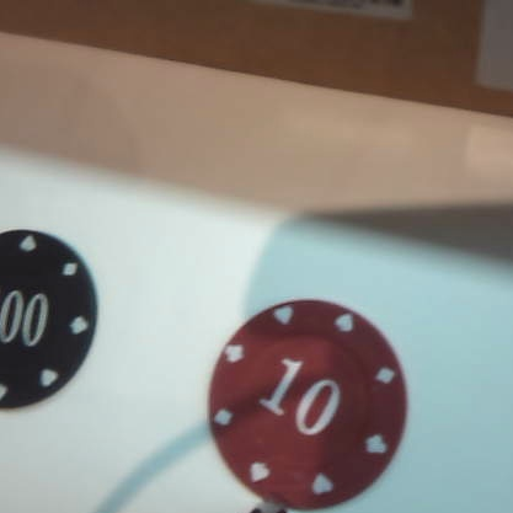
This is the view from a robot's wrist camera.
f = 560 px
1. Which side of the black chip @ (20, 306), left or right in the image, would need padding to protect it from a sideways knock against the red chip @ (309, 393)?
right
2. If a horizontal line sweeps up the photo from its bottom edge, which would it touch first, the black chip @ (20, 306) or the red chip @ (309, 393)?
the red chip
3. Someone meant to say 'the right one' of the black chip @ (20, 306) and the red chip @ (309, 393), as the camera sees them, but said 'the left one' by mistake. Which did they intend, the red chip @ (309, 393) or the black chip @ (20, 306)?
the red chip
